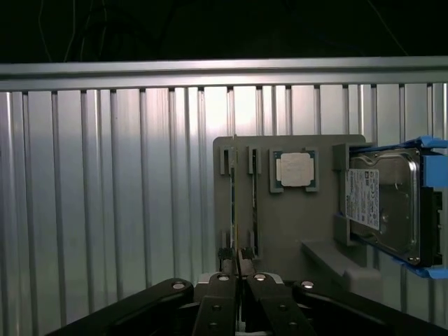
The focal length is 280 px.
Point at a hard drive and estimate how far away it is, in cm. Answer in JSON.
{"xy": [400, 223], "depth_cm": 24.2}
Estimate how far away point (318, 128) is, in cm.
37.7
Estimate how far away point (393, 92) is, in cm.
37.8
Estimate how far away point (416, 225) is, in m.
0.227
